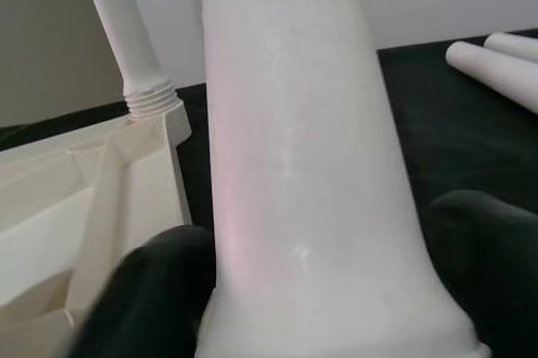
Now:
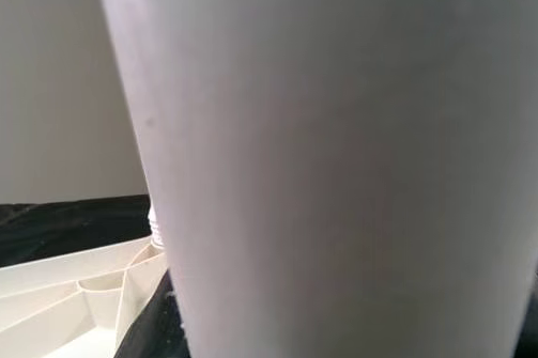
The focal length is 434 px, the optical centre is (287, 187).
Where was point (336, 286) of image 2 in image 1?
out of view
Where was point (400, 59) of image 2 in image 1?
out of view
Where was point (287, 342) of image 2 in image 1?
out of view
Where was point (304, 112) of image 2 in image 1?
out of view
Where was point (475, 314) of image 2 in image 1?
out of view
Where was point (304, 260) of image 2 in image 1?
out of view
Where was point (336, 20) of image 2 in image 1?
out of view
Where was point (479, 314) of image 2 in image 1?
out of view
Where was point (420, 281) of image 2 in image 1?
out of view
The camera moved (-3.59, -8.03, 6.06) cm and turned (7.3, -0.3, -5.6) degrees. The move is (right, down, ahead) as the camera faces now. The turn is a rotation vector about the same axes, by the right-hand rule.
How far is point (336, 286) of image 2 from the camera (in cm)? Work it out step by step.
Match in image 1: out of view, so can't triangulate
Depth ~ 5.2 cm
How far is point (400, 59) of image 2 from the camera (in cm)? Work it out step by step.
Match in image 1: out of view, so can't triangulate
Depth ~ 4.2 cm
